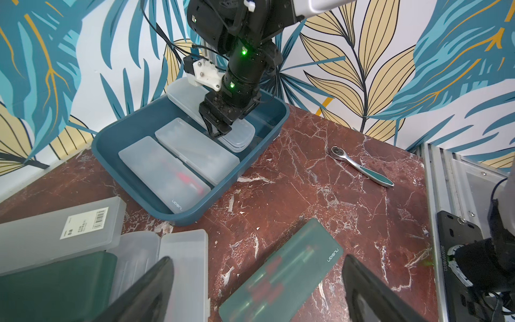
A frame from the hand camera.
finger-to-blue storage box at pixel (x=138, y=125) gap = 398 mm
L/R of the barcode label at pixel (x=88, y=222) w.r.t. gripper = Left
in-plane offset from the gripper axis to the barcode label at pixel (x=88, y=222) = 251 mm to the left and 110 mm down
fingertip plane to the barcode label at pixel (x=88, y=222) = 138 mm
